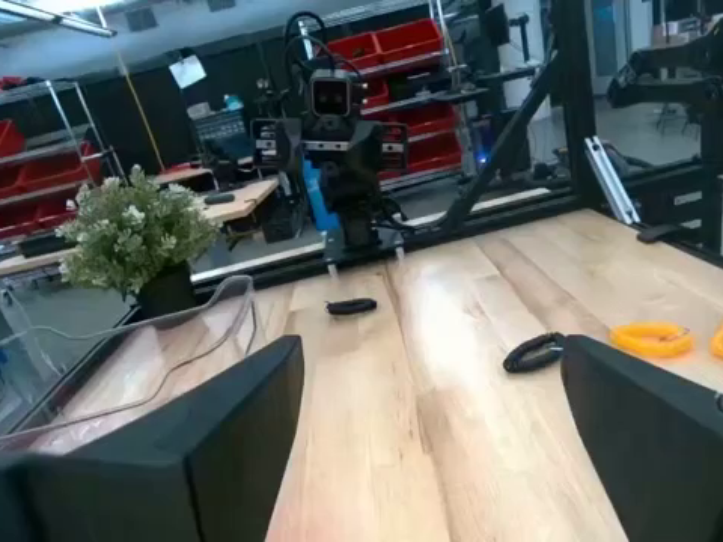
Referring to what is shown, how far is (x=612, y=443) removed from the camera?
0.084m

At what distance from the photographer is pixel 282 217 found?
244.3 cm

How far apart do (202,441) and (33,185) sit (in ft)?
14.253

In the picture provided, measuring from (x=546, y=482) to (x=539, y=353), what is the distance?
0.473 feet

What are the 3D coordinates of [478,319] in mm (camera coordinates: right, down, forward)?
(123, 51, 504)

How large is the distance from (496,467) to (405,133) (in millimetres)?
409

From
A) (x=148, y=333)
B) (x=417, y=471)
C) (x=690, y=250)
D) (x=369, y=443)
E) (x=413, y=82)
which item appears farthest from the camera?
(x=413, y=82)

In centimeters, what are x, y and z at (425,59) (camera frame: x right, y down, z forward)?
(46.1, -150.4, 344.8)

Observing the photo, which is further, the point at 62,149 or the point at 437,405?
the point at 62,149

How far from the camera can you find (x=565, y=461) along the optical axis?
30.0cm

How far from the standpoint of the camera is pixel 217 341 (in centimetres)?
62.6

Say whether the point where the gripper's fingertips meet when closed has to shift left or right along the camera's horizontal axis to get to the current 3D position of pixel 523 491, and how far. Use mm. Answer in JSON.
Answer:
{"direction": "right", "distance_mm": 82}

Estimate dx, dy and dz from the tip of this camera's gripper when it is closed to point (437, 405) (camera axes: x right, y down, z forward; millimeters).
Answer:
(45, 89, 283)

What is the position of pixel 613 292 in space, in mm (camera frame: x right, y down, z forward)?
(261, 22, 485)

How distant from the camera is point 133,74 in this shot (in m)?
3.577

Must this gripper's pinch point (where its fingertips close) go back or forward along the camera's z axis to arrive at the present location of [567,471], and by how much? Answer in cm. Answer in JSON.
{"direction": "forward", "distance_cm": 18.3}

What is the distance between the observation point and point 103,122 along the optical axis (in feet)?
12.007

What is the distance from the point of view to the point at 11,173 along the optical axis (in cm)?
368.7

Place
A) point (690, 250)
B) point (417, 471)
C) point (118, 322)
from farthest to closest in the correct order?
point (118, 322) → point (690, 250) → point (417, 471)

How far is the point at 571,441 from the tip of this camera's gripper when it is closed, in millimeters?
260

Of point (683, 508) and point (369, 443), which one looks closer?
point (683, 508)

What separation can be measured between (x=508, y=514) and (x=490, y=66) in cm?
365.6

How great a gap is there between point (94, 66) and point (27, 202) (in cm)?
109.3

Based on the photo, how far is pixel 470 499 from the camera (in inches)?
11.68

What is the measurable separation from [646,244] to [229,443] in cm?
62.0

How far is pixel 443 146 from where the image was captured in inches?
137.76

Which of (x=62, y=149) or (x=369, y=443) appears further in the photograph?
(x=62, y=149)
